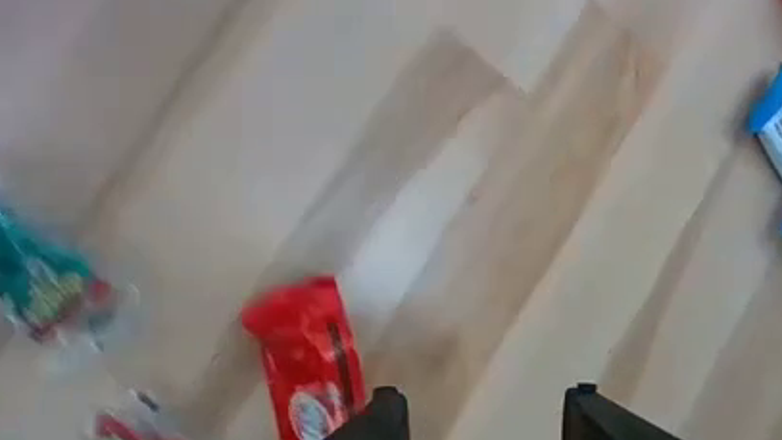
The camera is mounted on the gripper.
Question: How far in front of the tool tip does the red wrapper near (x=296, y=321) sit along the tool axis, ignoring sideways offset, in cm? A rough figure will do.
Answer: Along where the gripper points, the separation between its tips and the red wrapper near (x=296, y=321) is 9 centimeters.

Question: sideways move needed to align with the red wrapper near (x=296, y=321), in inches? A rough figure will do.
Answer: The lateral shift required before the jaws line up with the red wrapper near (x=296, y=321) is 2 inches to the left.

